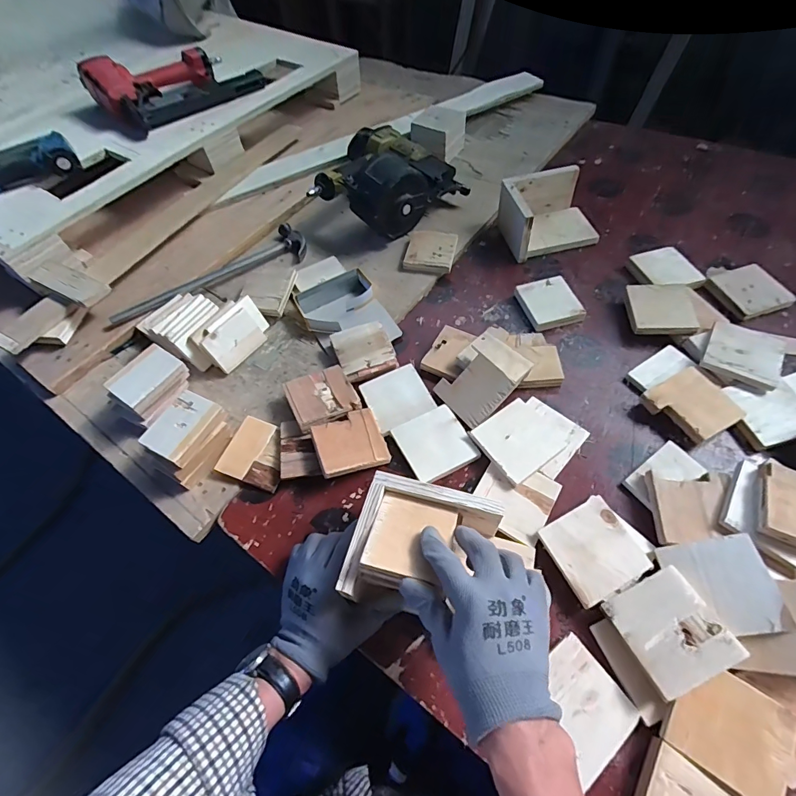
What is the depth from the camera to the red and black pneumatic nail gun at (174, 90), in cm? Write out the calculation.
Edges: (91, 96), (272, 79)
True span across the view ≈ 40.4 cm
Span in the image = √((272 - 91)² + (96 - 79)²) = 182 px
Focal length ≈ 420 px
Depth = focal length · true span / span in the image = 420 · 40.4 / 182 = 93.2 cm
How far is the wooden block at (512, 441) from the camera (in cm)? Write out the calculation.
Edges: (497, 467), (551, 419)
True span across the view ≈ 9.6 cm
Span in the image = √((551 - 497)² + (467 - 419)²) = 72 px
Depth = focal length · true span / span in the image = 420 · 9.6 / 72 = 56.0 cm
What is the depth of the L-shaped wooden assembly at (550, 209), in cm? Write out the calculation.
Edges: (501, 233), (582, 212)
True span across the view ≈ 15.5 cm
Span in the image = √((582 - 501)² + (233 - 212)²) = 84 px
Depth = focal length · true span / span in the image = 420 · 15.5 / 84 = 77.5 cm
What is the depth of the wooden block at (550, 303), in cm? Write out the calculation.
Edges: (522, 310), (576, 296)
True span across the view ≈ 9.3 cm
Span in the image = √((576 - 522)² + (310 - 296)²) = 56 px
Depth = focal length · true span / span in the image = 420 · 9.3 / 56 = 69.8 cm
